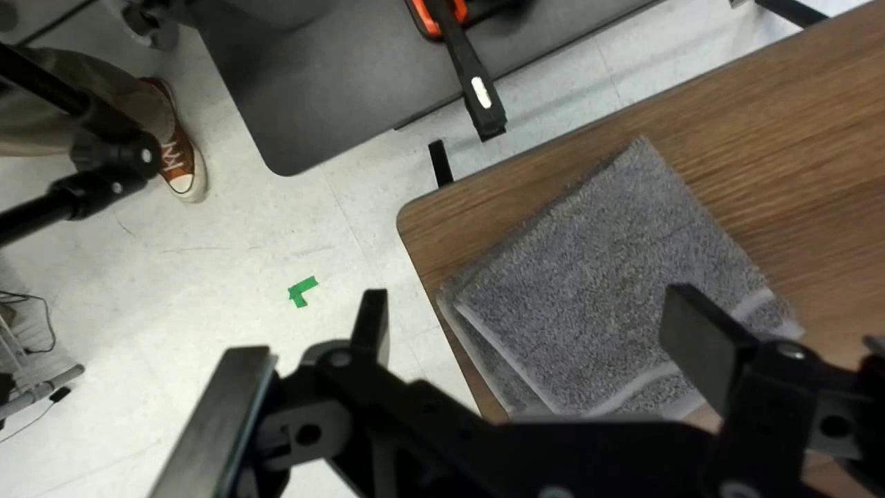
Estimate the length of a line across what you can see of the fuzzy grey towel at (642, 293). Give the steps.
True span: about 18.6 cm
Endpoints: (513, 395), (723, 230)
Span in pixels = sqrt((723 - 513)^2 + (395 - 230)^2) = 267 px
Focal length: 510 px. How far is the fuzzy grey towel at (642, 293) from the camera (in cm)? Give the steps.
Depth = focal length * true span / span in pixels = 510 * 18.6 / 267 = 35.5 cm
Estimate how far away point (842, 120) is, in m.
0.33
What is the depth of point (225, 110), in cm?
111.6
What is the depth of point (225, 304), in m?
1.22
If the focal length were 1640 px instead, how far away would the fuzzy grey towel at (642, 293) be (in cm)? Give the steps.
Depth = focal length * true span / span in pixels = 1640 * 18.6 / 267 = 114.2 cm
